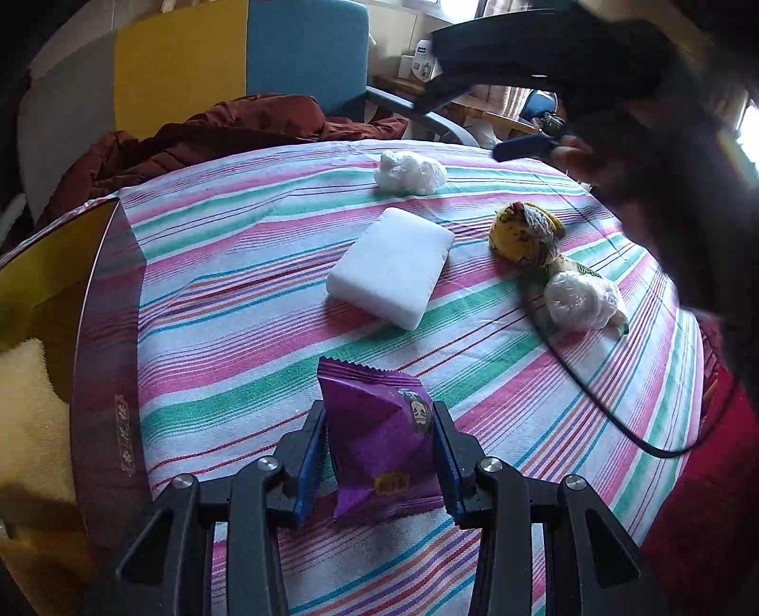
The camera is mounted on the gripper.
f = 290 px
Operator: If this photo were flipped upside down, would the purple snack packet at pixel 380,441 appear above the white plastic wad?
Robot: yes
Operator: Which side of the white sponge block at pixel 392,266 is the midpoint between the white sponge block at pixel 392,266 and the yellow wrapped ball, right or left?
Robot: right
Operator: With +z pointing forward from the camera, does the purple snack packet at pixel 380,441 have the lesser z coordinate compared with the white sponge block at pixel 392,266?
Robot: yes
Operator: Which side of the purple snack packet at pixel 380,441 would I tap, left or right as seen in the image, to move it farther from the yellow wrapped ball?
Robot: right
